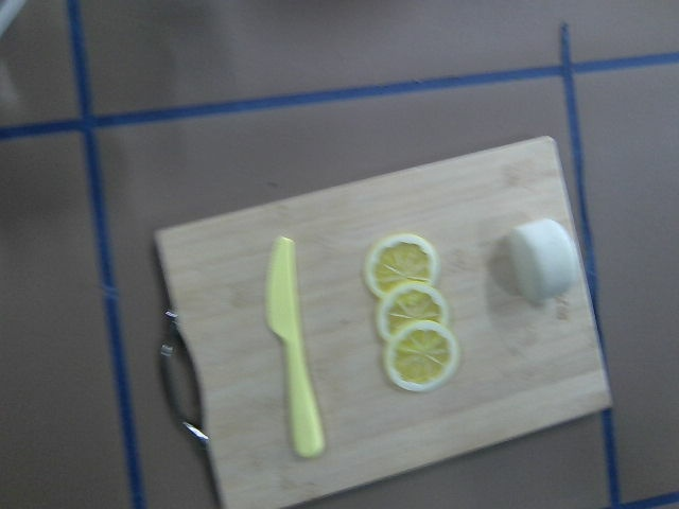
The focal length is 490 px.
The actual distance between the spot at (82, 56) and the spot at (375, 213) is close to 10 in.
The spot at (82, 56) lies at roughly 15 in from the camera.
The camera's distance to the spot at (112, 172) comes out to 15 in.
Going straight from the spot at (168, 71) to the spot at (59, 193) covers 5 in.
